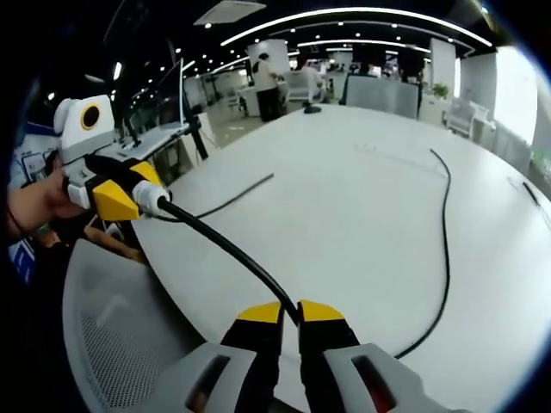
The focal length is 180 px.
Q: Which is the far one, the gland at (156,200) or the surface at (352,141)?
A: The surface at (352,141)
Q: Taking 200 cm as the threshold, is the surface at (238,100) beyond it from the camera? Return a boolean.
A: True
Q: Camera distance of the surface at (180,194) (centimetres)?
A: About 45.5 cm
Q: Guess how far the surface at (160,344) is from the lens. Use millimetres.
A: About 165 mm
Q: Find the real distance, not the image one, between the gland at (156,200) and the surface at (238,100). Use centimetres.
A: About 477.6 cm
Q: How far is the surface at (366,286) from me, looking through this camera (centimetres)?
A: About 21.4 cm
